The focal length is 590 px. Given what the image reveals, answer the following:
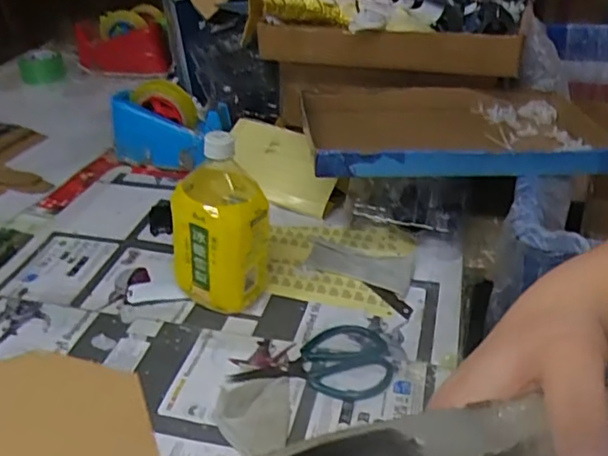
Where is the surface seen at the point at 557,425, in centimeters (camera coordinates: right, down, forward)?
(8.5, 6.6, 19.8)

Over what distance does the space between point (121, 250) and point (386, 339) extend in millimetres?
378

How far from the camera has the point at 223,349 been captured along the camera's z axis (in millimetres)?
632

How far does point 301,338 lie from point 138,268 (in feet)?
0.82

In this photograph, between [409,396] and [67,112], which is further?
[67,112]

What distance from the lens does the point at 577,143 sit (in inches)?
30.94

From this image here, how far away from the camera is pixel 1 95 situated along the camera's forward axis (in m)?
1.31

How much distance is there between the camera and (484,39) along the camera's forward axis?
76.7 cm

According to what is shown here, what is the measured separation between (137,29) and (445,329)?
3.408 ft

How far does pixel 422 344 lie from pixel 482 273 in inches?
6.42

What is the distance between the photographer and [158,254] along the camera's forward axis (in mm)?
772

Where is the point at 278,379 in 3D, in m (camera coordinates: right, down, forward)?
(-0.026, 0.149, 0.585)

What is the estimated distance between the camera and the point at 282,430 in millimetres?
539

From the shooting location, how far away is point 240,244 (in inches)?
24.20

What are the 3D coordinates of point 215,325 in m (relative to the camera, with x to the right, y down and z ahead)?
(-0.099, 0.109, 0.663)

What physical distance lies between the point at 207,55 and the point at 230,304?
538mm

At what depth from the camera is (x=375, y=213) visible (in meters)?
0.73

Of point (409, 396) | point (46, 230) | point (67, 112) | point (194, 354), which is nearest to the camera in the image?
point (409, 396)

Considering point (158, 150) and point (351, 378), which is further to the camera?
point (158, 150)

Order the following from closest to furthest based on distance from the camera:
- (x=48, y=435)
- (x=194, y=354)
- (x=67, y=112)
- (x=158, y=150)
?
(x=48, y=435), (x=194, y=354), (x=158, y=150), (x=67, y=112)

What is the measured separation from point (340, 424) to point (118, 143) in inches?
25.22

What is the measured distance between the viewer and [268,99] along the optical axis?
104.2 centimetres

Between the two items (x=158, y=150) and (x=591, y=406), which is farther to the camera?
(x=158, y=150)
